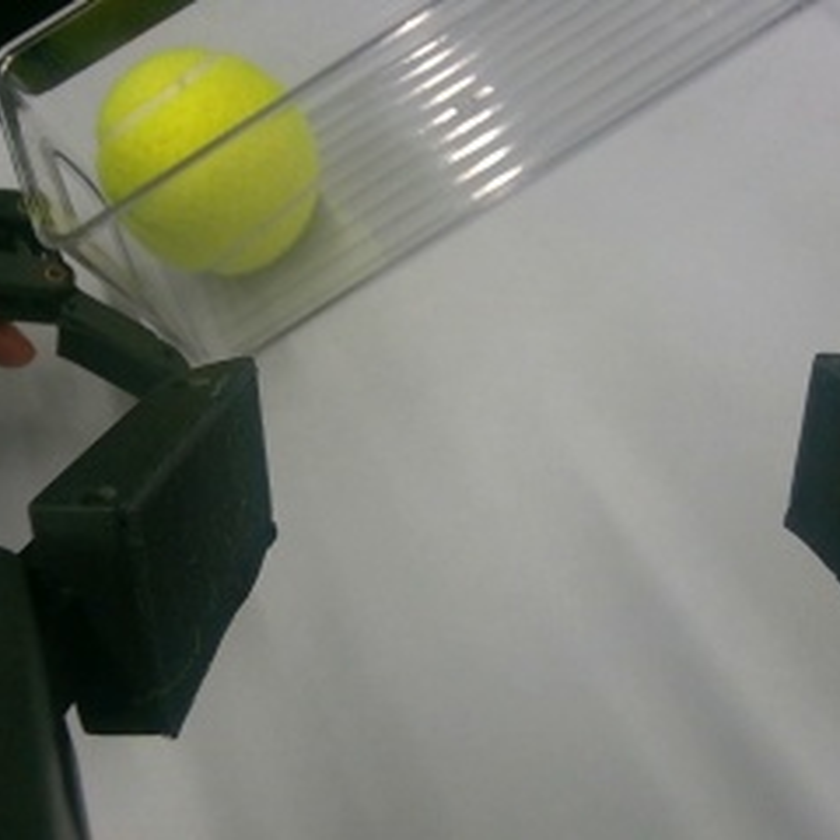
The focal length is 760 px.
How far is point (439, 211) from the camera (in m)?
0.26
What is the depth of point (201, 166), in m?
0.20
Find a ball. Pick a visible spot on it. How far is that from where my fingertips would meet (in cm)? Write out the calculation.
Where the fingertips would meet: pixel (538, 463), depth ≈ 11.2 cm
Ball: pixel (208, 169), depth ≈ 20.7 cm
Forward = object depth − fingertip depth = 20.7 − 11.2 = 9.5 cm
Right of the fingertips ≈ -8.2 cm
Down from the fingertips ≈ -7.5 cm
Straight-line distance = √(forward² + right² + down²) = √(9.5² + (-8.2)² + (-7.5)²) = 14.6 cm
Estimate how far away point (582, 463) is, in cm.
20.7
